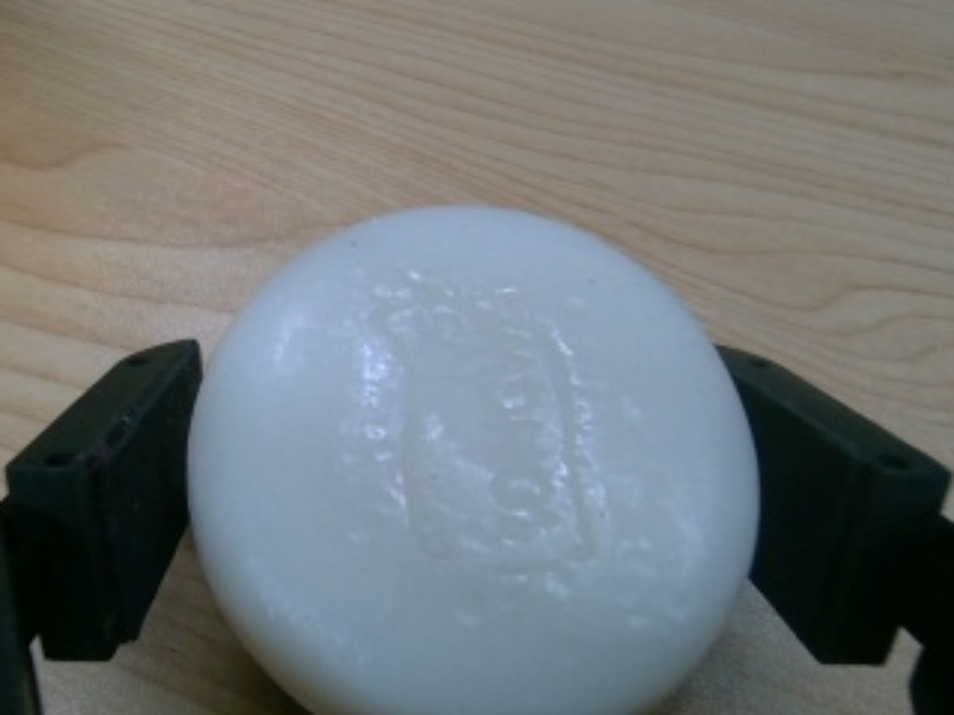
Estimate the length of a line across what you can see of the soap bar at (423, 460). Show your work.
Actual size: about 5.7 cm
Opposite edges: (189, 460), (755, 460)
Size in the image = 755 - 189 = 566 px
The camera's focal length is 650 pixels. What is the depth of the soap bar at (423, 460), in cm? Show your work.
Distance from the camera = focal length * actual size / size in the image = 650 * 5.7 / 566 = 6.5 cm
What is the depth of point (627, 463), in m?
0.061
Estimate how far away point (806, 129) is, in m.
0.143
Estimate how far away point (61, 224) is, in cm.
12.9
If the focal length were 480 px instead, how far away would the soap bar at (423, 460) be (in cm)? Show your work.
Distance from the camera = focal length * actual size / size in the image = 480 * 5.7 / 566 = 4.8 cm
